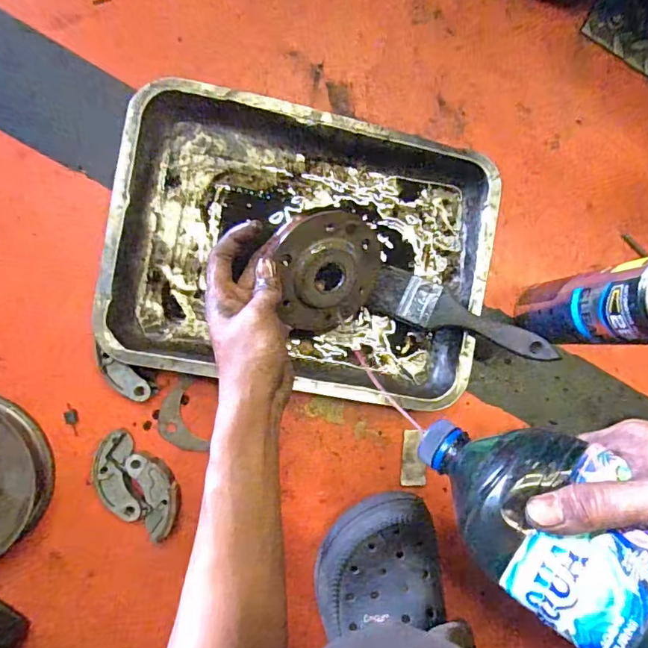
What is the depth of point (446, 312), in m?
0.455
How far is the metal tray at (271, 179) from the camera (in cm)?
46.5
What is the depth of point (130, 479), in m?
0.460
